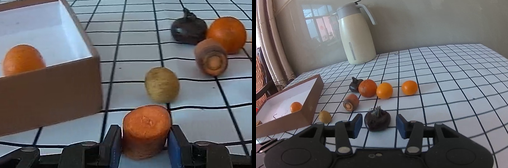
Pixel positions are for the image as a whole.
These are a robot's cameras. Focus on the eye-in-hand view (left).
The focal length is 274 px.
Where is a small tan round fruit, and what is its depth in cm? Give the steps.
Location: (161, 84)
Endpoints: (144, 85), (180, 85)
Size in the image = 180 − 144 = 36 px
Physical size ≈ 2.7 cm
Distance from the camera = focal length × physical size / size in the image = 274 × 2.7 / 36 = 20.6 cm
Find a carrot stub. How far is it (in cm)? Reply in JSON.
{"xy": [211, 58], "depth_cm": 23.3}
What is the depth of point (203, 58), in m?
0.235
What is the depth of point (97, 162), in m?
0.100
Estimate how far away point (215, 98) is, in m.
0.216
